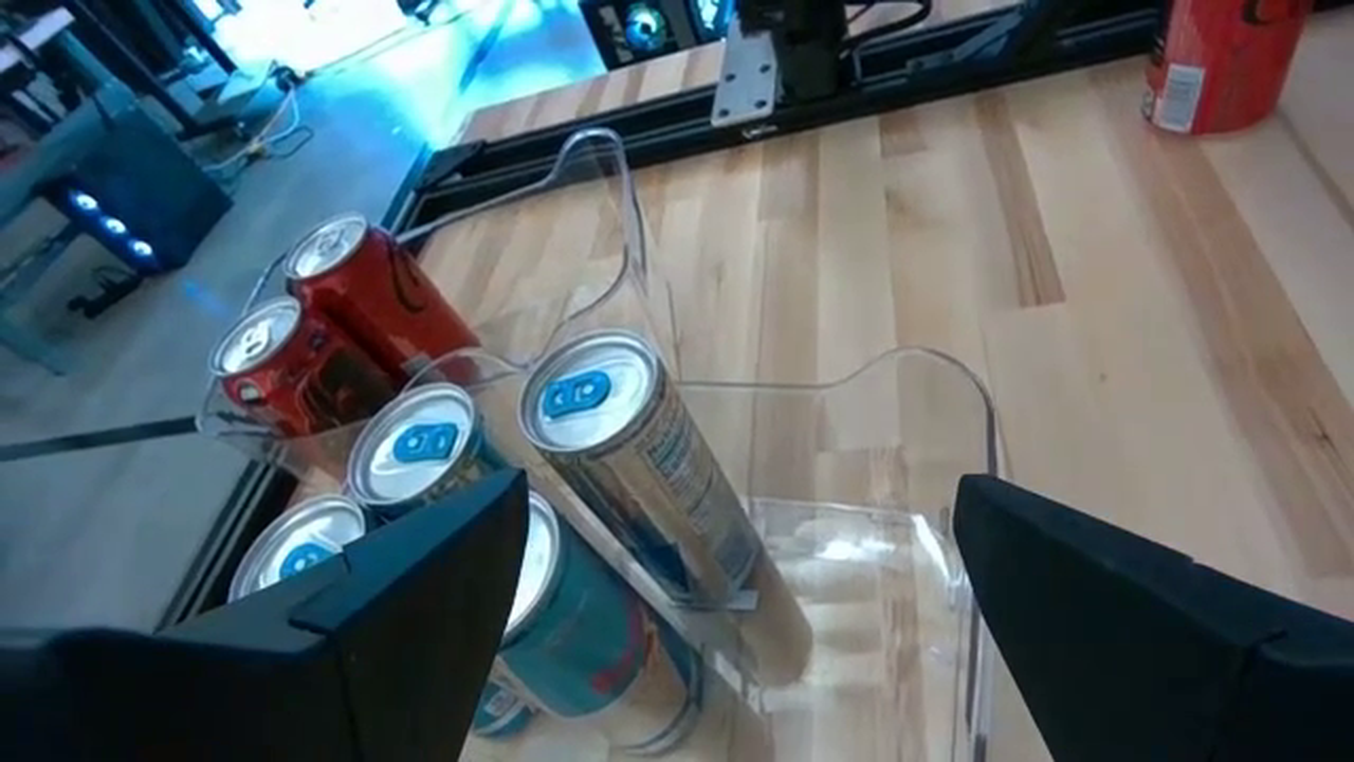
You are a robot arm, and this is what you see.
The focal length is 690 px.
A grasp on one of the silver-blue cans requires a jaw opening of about 1.9 inches.
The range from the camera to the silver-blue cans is 8.7 inches.
